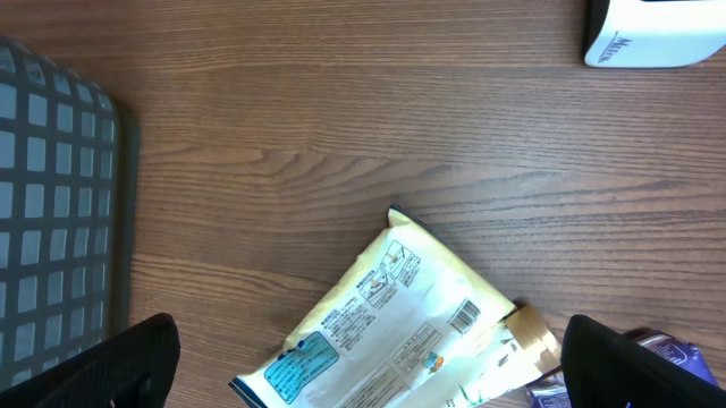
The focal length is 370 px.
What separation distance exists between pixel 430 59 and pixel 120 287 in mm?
395

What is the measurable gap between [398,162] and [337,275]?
0.408ft

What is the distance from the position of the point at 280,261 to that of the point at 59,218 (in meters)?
0.19

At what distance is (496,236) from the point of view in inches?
13.03

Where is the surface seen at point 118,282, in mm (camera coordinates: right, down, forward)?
(-259, 82, 384)

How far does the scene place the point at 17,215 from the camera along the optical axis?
27.0 centimetres

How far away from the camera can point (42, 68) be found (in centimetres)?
29.3

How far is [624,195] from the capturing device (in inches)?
12.25

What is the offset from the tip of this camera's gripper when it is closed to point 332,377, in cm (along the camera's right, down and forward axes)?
(-2.5, 10.9, 20.6)

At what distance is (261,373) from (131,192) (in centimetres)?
24.6

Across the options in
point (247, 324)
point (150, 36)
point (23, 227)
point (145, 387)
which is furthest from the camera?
point (150, 36)

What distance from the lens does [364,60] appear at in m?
0.36

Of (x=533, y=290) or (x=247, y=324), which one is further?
(x=247, y=324)

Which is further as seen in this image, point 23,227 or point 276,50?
point 276,50

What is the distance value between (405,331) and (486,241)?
0.353 feet

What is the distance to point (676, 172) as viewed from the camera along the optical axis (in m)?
0.30

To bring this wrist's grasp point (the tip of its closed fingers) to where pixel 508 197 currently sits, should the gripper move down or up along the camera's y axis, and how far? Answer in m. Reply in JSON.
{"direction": "up", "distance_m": 0.040}

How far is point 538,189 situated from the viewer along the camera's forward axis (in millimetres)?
325

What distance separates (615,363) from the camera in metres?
0.07

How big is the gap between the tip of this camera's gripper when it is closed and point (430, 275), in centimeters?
22.5

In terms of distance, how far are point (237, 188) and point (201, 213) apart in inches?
1.95

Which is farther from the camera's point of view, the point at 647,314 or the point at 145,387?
the point at 647,314

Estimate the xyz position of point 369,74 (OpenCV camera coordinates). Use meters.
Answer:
(0.005, -0.127, 0.358)

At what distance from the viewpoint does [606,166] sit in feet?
1.03

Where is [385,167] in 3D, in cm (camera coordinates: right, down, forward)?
(2.0, -3.6, 35.3)

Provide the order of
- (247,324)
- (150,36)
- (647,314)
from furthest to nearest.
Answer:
(150,36), (247,324), (647,314)

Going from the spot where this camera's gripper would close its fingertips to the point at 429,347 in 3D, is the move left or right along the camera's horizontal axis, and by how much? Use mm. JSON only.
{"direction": "right", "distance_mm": 53}
